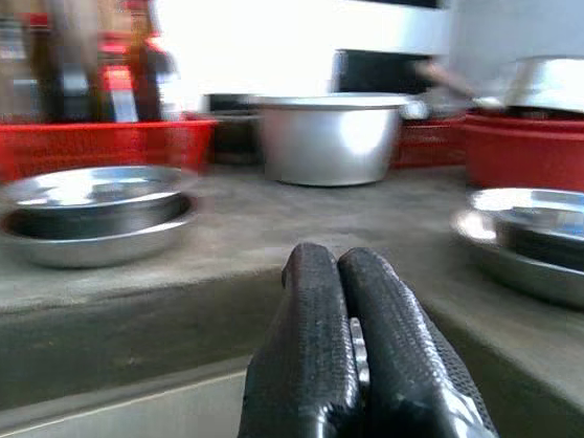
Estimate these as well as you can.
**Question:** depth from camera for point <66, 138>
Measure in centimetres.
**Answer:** 54.3 cm.

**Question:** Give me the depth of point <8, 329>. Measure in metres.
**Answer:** 0.267 m.

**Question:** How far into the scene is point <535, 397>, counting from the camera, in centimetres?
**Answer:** 21.5 cm.

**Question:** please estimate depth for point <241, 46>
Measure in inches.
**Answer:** 32.5 in.

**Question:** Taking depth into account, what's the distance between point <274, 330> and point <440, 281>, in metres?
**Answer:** 0.267 m.

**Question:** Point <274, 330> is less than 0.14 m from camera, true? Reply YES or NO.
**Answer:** YES.

